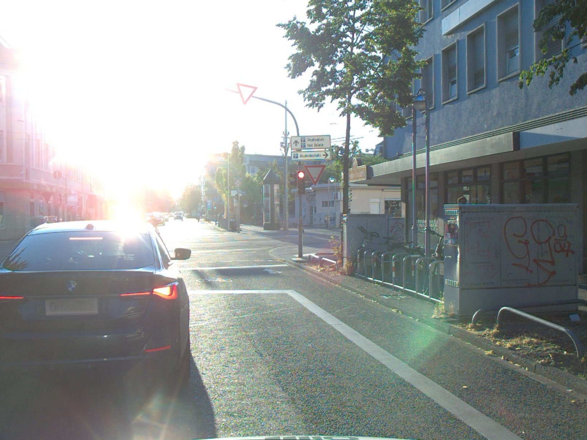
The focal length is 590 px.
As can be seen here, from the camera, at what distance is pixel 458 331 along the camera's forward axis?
806 centimetres

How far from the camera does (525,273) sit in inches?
358

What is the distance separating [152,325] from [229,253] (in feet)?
65.7

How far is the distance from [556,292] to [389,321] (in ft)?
8.57

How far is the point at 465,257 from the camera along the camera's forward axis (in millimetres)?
8863

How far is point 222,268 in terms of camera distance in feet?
57.9

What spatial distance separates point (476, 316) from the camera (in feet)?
28.0

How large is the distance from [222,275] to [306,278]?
2.23 m

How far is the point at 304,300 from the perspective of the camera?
1111 cm

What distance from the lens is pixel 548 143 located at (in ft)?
40.6

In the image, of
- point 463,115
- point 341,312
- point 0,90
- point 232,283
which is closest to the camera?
point 341,312

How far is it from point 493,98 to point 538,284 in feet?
30.8

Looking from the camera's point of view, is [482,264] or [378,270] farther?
[378,270]

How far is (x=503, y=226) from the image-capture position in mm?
9008

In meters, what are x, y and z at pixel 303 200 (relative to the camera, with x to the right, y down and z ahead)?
(1.11, -2.21, 68.79)

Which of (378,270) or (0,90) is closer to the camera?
(378,270)

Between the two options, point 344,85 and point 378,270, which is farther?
point 344,85

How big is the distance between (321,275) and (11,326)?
1167 cm

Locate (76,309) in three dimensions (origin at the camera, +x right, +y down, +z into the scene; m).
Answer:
(-1.63, 0.64, 4.41)

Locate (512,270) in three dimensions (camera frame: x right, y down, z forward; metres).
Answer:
(3.31, 0.73, 9.05)

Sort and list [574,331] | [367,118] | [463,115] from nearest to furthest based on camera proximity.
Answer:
[574,331] < [367,118] < [463,115]

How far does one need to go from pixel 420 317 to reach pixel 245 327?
2853 millimetres

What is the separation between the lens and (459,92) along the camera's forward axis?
63.5ft
